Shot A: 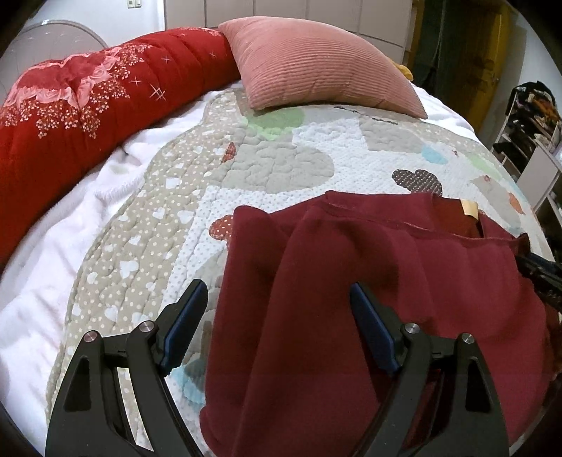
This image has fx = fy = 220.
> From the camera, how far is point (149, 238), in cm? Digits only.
15.6
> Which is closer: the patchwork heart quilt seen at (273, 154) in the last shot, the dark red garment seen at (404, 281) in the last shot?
dark red garment
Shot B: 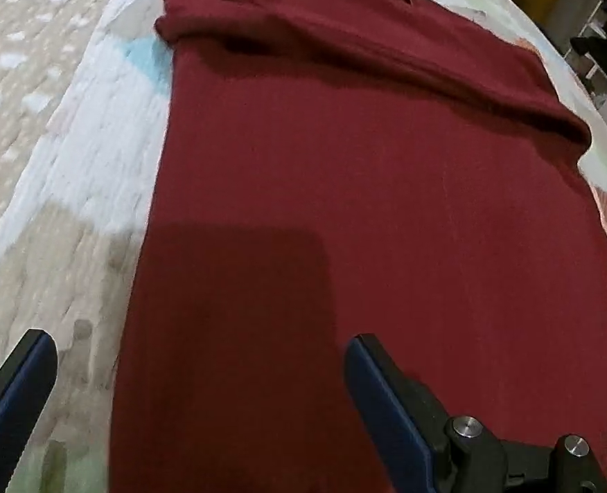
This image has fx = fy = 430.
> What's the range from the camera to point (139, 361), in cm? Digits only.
13.4
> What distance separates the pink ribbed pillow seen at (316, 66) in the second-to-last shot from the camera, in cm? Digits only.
25.3
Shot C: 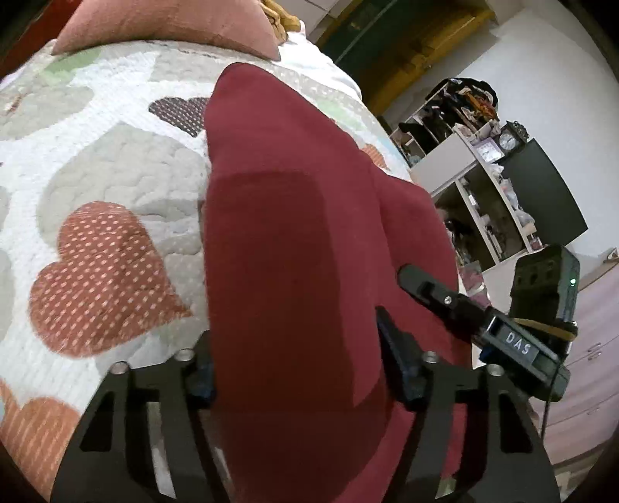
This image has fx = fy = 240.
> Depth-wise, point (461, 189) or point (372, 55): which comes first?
point (461, 189)
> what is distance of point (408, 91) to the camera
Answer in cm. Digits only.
188.2
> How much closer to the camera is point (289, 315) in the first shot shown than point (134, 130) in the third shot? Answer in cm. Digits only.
3.9
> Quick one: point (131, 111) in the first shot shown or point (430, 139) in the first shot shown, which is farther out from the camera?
point (430, 139) in the first shot shown
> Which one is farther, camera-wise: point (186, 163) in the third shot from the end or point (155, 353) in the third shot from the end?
point (186, 163) in the third shot from the end
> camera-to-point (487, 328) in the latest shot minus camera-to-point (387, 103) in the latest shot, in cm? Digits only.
-192.0
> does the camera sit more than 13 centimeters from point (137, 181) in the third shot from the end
yes
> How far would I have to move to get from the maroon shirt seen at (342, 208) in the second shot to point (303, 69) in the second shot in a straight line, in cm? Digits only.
10.6
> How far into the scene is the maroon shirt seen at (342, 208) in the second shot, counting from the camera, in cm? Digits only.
20.4
